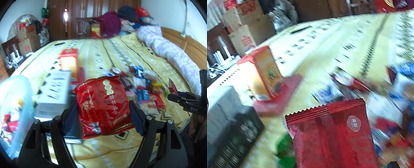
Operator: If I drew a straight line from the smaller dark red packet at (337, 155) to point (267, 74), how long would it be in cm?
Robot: The distance from the smaller dark red packet at (337, 155) to point (267, 74) is 38.0 cm.
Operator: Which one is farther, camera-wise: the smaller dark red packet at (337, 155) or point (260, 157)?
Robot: Out of the smaller dark red packet at (337, 155) and point (260, 157), the one further from the camera is point (260, 157).
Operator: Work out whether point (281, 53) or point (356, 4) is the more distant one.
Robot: Out of point (281, 53) and point (356, 4), the one further from the camera is point (356, 4).
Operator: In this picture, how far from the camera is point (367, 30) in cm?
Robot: Seen from the camera, point (367, 30) lies at a depth of 76.9 cm.
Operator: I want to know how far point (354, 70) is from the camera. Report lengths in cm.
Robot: The camera sees point (354, 70) at a depth of 48.5 cm.
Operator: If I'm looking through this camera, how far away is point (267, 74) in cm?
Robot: The camera depth at point (267, 74) is 44.3 cm.
